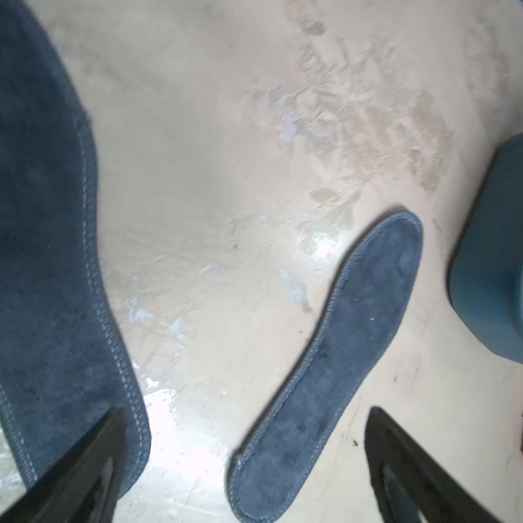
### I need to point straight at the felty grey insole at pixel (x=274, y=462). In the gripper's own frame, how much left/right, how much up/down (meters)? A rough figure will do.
It's 0.02 m to the right and 0.13 m down in the gripper's frame.

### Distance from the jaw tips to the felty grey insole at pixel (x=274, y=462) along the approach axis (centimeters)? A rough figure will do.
6 cm along the approach axis.

